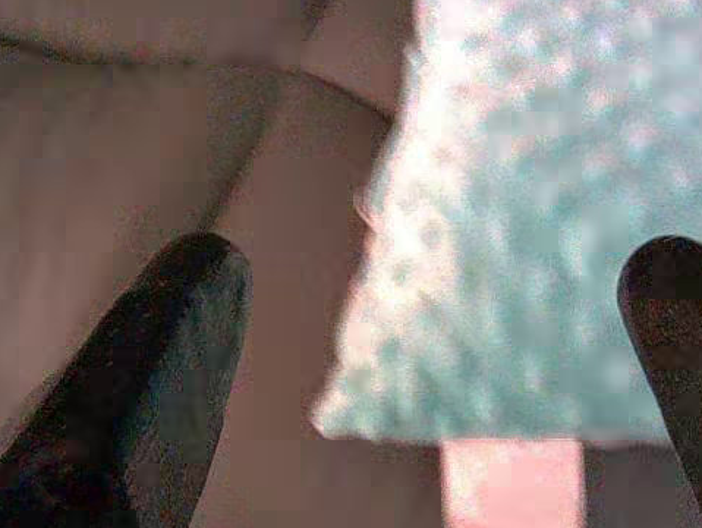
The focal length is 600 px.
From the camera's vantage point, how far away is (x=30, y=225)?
292mm

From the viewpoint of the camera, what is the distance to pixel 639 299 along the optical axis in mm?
95

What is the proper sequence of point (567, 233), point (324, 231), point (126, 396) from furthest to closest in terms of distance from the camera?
point (324, 231) → point (567, 233) → point (126, 396)

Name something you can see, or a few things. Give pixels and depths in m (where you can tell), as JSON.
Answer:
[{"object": "white tag", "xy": [512, 500]}, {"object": "pillow", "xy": [616, 185], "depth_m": 0.157}]

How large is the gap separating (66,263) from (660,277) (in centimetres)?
26.3

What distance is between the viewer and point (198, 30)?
13.47 inches

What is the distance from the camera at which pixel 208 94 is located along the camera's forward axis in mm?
327

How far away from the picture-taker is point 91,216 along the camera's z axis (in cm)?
29.1

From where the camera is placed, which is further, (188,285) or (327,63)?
(327,63)

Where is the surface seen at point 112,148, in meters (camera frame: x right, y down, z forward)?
(-0.121, -0.059, 0.310)

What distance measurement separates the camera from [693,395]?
0.078 meters

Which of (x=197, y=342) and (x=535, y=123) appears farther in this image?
(x=535, y=123)

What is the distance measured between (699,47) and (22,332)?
294mm

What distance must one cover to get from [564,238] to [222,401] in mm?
103

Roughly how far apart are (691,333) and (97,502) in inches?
2.96

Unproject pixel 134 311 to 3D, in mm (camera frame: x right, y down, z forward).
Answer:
(-27, 6, 78)

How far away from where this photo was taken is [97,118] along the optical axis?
12.64 inches

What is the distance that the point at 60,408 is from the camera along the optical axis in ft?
0.213
